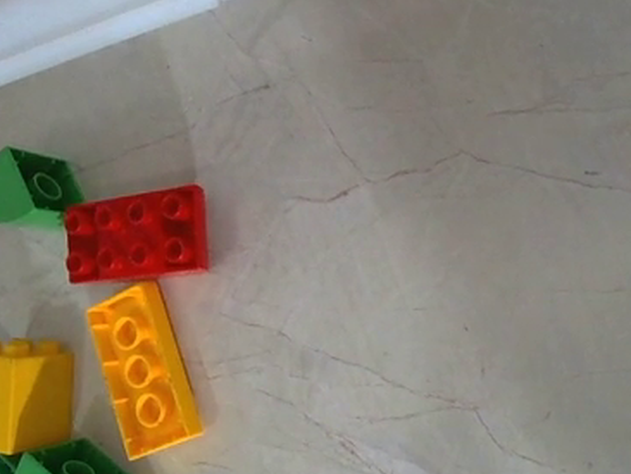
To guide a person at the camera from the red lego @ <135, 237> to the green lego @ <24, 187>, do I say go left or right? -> left
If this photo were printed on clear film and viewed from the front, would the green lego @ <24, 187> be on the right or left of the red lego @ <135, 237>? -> left
